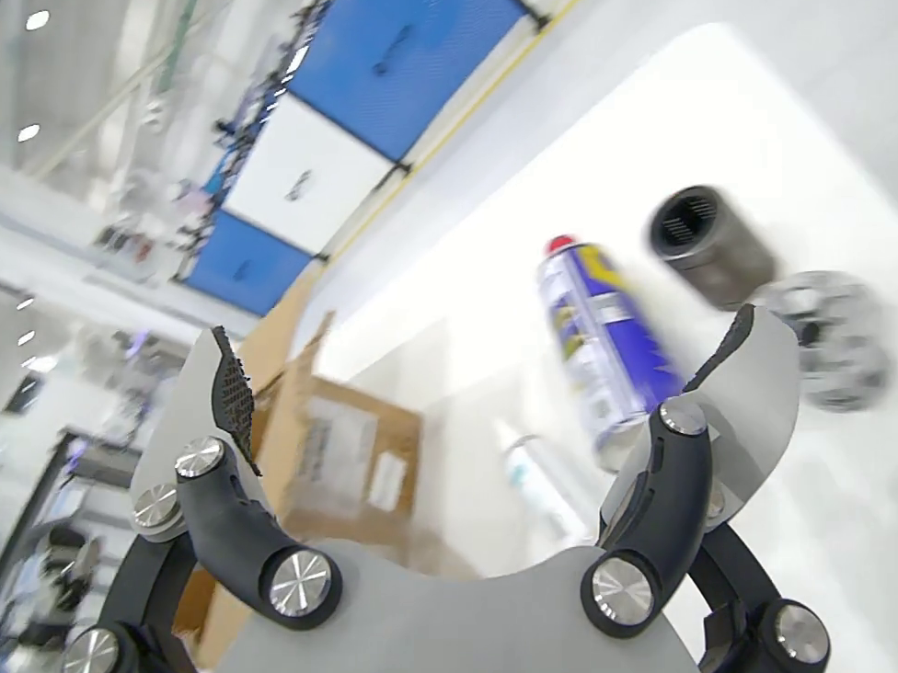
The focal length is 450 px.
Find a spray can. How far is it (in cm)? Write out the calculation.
Pixel: (598, 339)
Edge pixels: (563, 361), (650, 329)
Span in pixels = √((650 − 563)² + (361 − 329)²) = 93 px
True span ≈ 6.0 cm
Distance = focal length × true span ÷ span in pixels = 450 × 6.0 ÷ 93 = 29.0 cm
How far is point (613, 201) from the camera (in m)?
0.419
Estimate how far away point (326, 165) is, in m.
3.492
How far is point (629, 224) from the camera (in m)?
0.389
